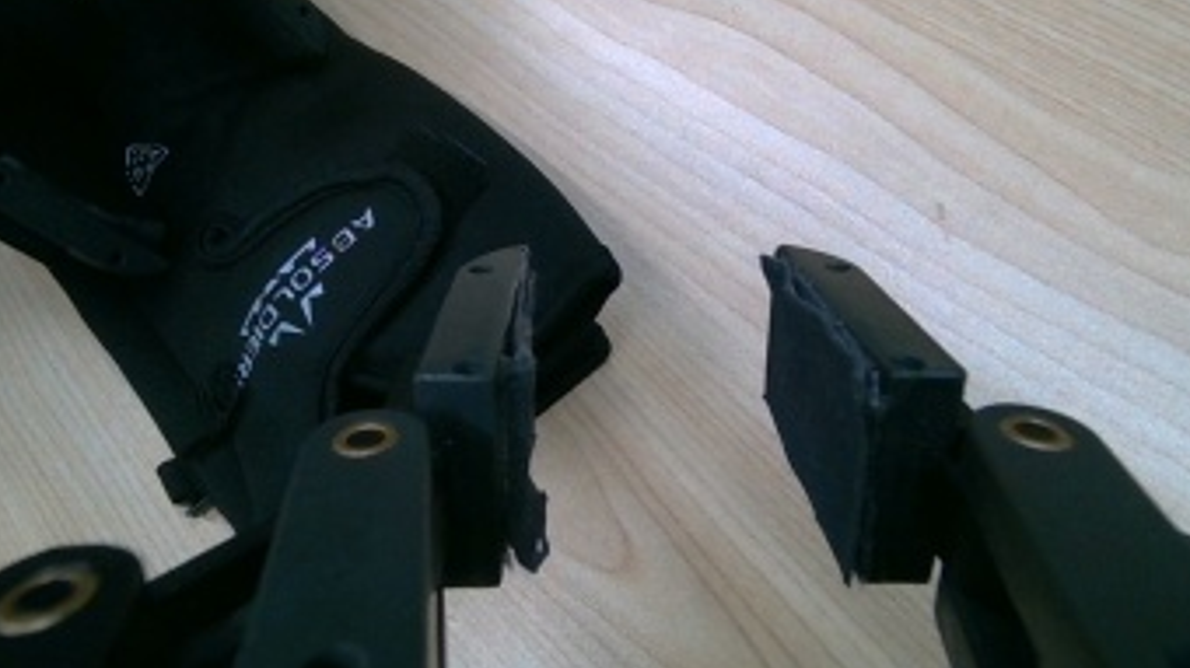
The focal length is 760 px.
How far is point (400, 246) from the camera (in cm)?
16.1
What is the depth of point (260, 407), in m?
0.154
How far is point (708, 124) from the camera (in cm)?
19.1
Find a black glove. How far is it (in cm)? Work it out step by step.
Position in the image: (295, 183)
Edges: (72, 294), (393, 64)
Span in pixels = sqrt((393 - 72)^2 + (294 - 64)^2) = 395 px
True span: about 9.5 cm
Distance from the camera = focal length * true span / span in pixels = 760 * 9.5 / 395 = 18.3 cm
